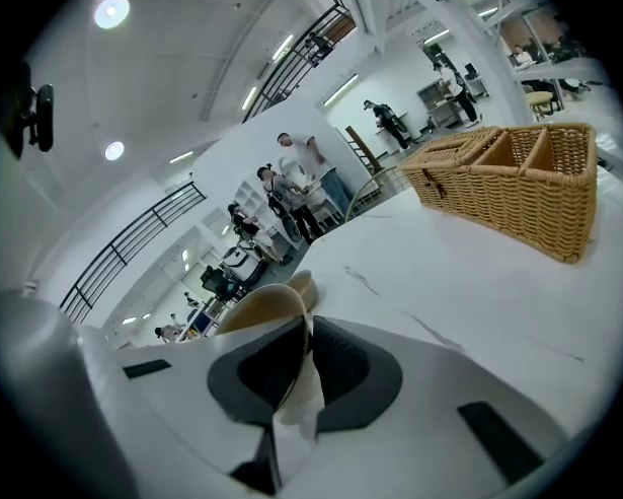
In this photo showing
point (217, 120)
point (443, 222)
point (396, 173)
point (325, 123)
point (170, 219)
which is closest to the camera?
point (443, 222)

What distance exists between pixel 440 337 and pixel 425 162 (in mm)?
246

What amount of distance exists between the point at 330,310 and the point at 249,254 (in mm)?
4054

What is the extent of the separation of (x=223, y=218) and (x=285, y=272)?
147.06 inches

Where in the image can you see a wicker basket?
[515, 175]

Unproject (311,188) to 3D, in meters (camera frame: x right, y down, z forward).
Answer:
(0.000, -1.035, 2.458)

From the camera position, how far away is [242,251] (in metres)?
3.85

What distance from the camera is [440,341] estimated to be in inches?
4.43

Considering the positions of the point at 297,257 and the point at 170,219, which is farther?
the point at 170,219

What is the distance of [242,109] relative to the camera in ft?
16.96

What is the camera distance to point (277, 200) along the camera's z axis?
2.21m

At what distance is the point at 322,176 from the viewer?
6.715 feet

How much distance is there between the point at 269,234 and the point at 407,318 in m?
3.23

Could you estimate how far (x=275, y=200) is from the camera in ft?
7.28

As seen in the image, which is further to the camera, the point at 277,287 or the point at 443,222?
the point at 443,222

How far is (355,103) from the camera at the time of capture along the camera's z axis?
3.14 meters

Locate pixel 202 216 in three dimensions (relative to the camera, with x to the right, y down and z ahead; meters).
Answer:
(-3.301, -0.969, 3.967)

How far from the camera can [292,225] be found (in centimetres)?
249.9
